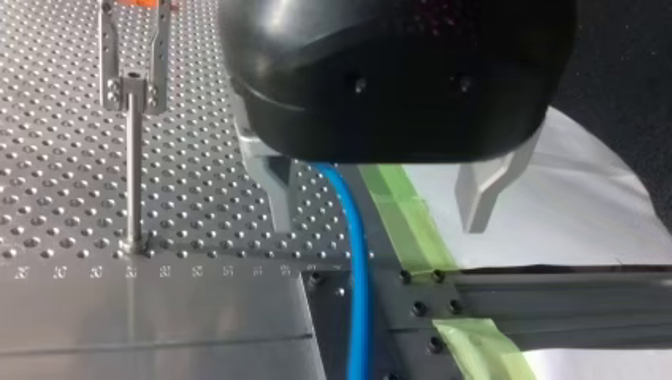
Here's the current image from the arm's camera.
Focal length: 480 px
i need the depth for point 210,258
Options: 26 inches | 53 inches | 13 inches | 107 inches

13 inches

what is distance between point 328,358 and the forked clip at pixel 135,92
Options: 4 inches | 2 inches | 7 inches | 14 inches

7 inches

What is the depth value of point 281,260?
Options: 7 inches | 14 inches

14 inches

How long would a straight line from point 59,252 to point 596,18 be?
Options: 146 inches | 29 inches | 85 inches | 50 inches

29 inches

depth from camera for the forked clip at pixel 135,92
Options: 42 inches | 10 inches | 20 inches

10 inches

